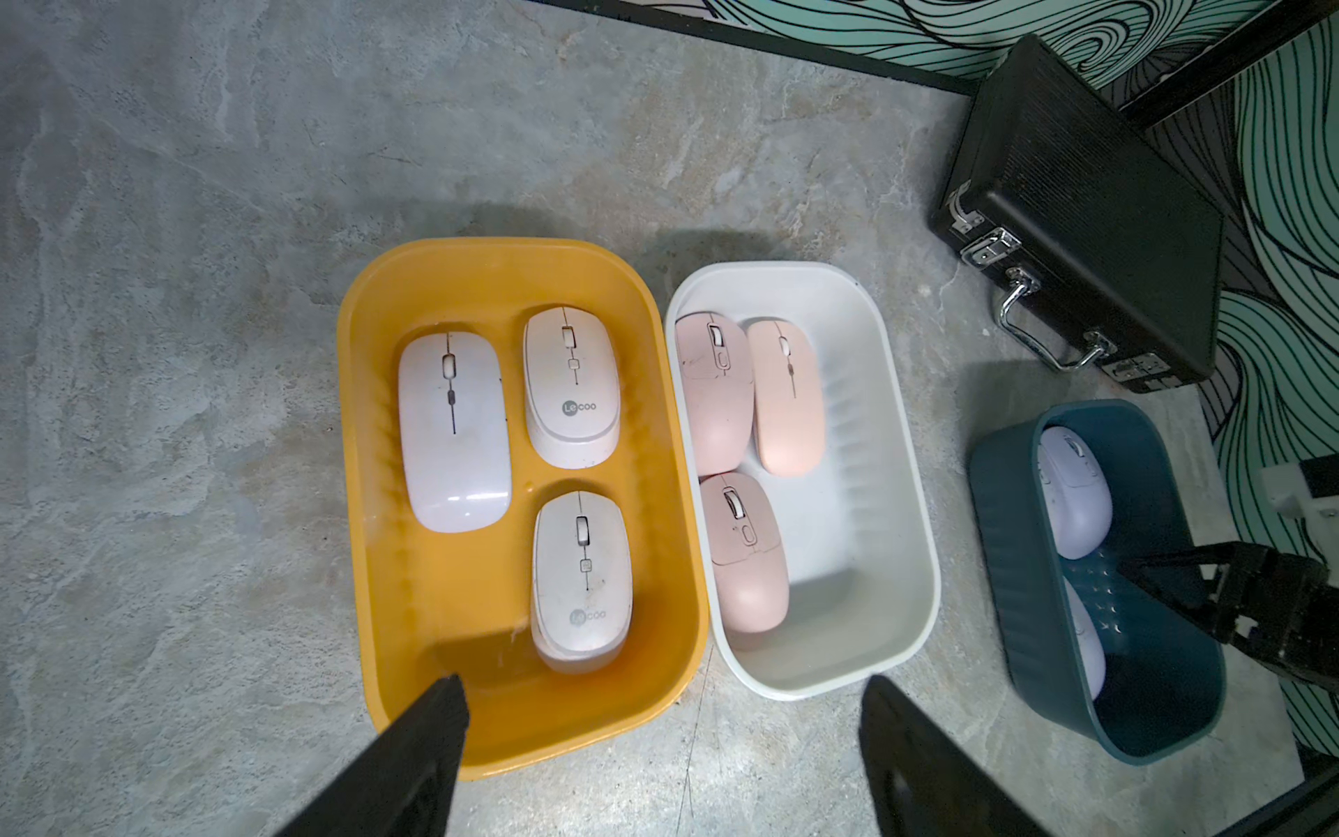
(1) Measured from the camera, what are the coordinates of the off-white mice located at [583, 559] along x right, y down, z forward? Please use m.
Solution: [-0.046, 0.074, 0.280]
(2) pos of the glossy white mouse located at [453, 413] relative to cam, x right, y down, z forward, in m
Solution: [-0.120, -0.007, 0.272]
